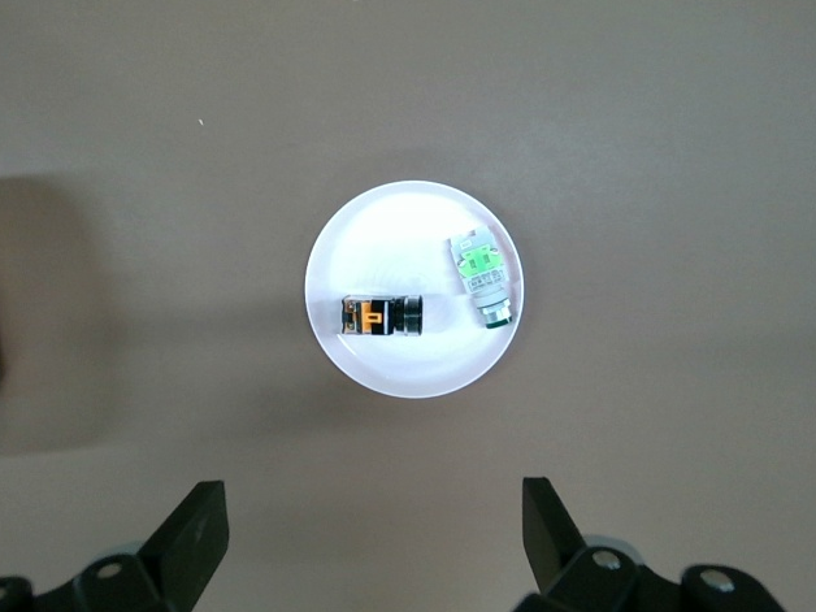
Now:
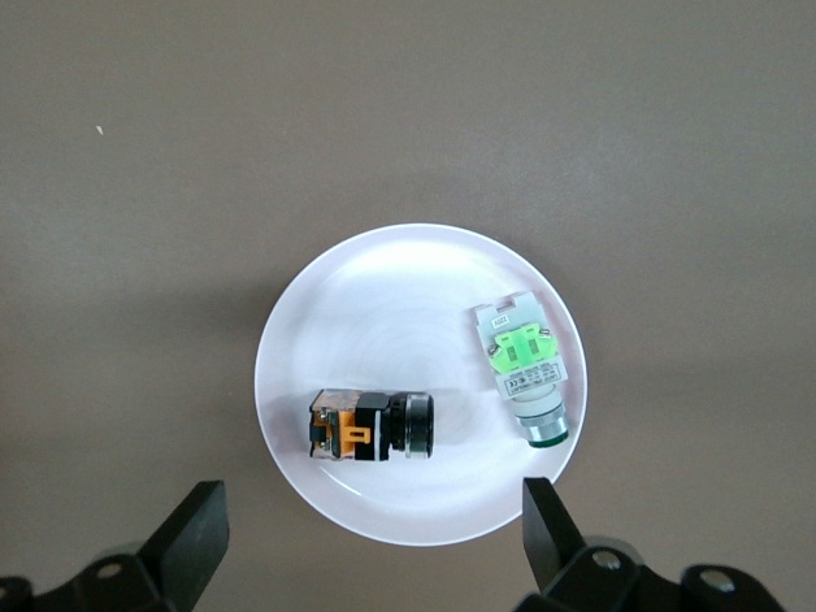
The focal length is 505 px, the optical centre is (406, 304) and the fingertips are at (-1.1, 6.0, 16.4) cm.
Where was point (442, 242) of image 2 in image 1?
[429, 194]
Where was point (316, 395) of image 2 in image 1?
[345, 297]
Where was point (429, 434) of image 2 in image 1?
[419, 319]
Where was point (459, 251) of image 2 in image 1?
[440, 200]
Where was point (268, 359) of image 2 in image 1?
[313, 273]
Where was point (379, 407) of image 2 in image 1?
[387, 299]
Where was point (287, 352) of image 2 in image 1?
[326, 269]
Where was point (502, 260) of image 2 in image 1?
[468, 206]
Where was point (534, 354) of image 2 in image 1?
[487, 263]
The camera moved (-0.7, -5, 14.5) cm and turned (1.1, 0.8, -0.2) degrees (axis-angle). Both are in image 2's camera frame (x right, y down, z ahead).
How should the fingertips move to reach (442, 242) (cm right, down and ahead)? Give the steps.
Same point in image 1: (429, 194)
Lens distortion: small
Without the rotation = (429, 194) rotated by (-1.1, -0.8, 0.2) degrees = (422, 204)
Disparity in y = 204 - 242 = -38 px
Pixels from centre = 204 - 304 = -100 px
Depth = (focal length * move down - pixels from centre * move ahead) / disparity = (505 * (-5) - (-100) * 14.5) / (-38) = (-2525 - (-1450)) / (-38) = -1075 / (-38) = 28.3 cm
Right of the camera = (x - centre x) * depth / focal length = (442 - 406) * 28.3 / 505 = 2.0 cm
Down from the camera = (y - centre y) * depth / focal length = (242 - 304) * 28.3 / 505 = -3.5 cm
From the fingertips = (right, down, depth) - fingertips = (2.0, -3.5, 28.3) - (-1.1, 6.0, 16.4) = (3.1, -9.5, 11.9) cm
Would the fingertips close on that exact spot? no
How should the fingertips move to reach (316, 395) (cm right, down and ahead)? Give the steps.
Same point in image 1: (345, 297)
Lens distortion: small
Without the rotation = (345, 297) rotated by (-1.1, -0.8, 0.2) degrees = (338, 306)
Disparity in y = 306 - 395 = -89 px
Pixels from centre = 306 - 304 = 2 px
Depth = (focal length * move down - pixels from centre * move ahead) / disparity = (505 * (-5) - 2 * 14.5) / (-89) = (-2525 - 29) / (-89) = -2554 / (-89) = 28.7 cm
Right of the camera = (x - centre x) * depth / focal length = (316 - 406) * 28.7 / 505 = -5.1 cm
Down from the camera = (y - centre y) * depth / focal length = (395 - 304) * 28.7 / 505 = 5.2 cm
From the fingertips = (right, down, depth) - fingertips = (-5.1, 5.2, 28.7) - (-1.1, 6.0, 16.4) = (-4.0, -0.8, 12.3) cm
Would the fingertips close on that exact spot? no
